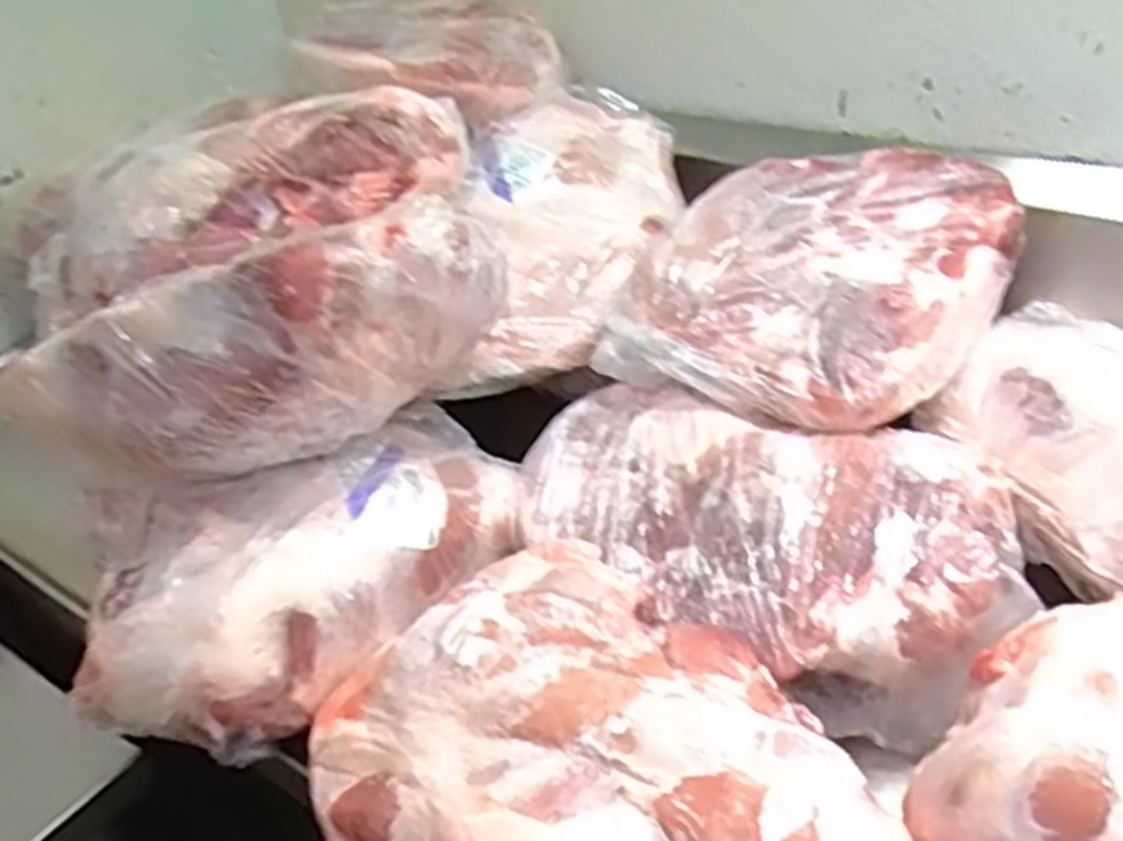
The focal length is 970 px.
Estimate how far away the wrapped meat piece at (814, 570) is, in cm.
68.4
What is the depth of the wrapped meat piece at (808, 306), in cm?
78.9
